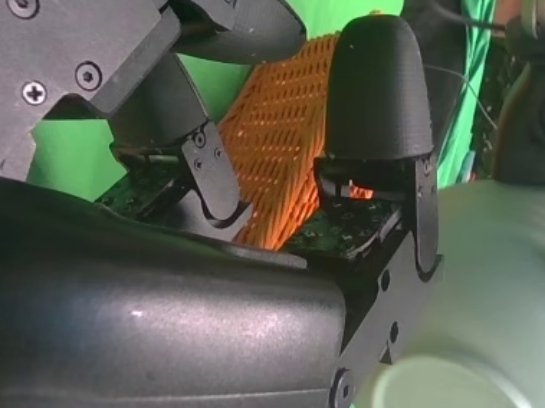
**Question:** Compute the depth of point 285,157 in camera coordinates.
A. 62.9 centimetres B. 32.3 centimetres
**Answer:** B

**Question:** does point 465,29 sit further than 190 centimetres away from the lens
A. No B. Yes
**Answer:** A

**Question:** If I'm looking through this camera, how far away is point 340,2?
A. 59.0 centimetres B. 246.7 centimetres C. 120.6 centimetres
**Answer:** A

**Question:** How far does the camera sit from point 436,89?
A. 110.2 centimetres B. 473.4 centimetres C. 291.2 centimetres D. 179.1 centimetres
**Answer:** A

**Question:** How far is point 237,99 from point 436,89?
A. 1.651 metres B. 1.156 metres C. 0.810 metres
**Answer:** C

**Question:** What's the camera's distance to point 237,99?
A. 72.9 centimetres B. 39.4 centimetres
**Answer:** B

